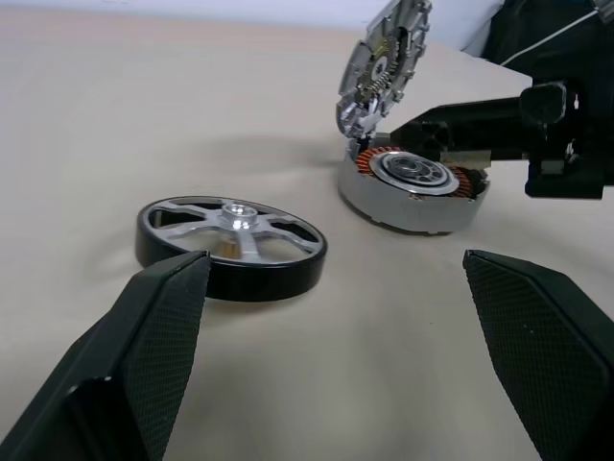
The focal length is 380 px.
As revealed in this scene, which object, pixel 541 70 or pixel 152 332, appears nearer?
pixel 152 332

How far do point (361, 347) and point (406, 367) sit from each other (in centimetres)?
1.9

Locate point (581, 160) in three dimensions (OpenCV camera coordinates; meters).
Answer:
(0.113, -0.030, 0.157)

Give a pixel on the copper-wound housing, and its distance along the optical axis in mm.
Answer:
(413,187), 228 mm

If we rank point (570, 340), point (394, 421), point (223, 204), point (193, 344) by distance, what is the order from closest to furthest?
point (570, 340), point (193, 344), point (394, 421), point (223, 204)

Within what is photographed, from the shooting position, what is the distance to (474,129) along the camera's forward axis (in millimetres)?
177

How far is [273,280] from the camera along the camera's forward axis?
5.59 inches

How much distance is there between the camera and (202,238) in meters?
0.18

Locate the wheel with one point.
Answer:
[231,249]

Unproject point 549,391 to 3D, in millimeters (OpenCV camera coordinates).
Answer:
(43, 28, 68)

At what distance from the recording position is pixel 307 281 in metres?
0.16

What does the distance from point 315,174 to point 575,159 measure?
16.3 centimetres

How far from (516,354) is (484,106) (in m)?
0.13

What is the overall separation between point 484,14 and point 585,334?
1.23 m

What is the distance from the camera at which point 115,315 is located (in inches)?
2.59

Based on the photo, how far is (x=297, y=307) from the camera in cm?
16.7

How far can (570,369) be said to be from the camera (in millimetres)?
63

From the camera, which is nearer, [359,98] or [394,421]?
[394,421]

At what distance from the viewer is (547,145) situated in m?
0.16
